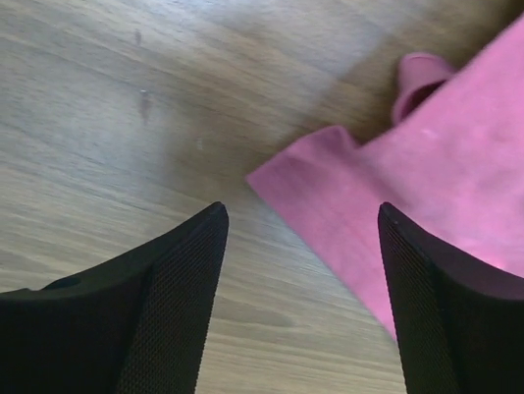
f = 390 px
With respect to the gripper tips, the lateral displacement of the pink cloth at (506, 163) is 8 cm to the right.
